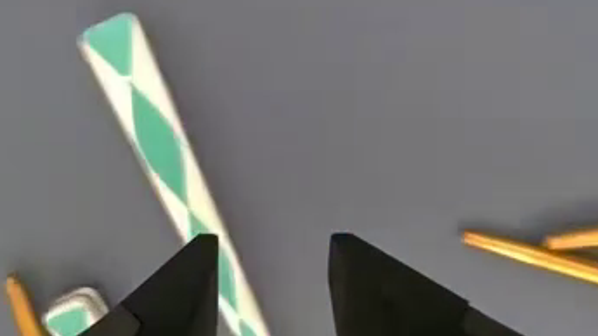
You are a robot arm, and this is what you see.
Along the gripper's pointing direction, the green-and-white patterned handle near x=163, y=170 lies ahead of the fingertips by 5.0 cm.
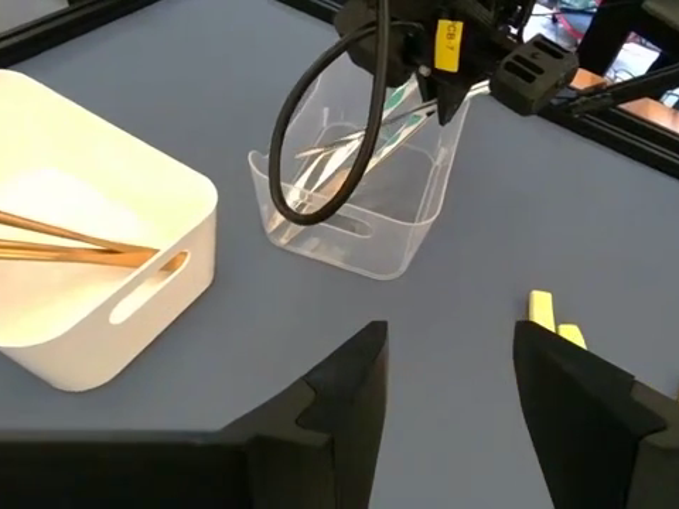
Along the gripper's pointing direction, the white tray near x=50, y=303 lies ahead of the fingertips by 17.3 cm.
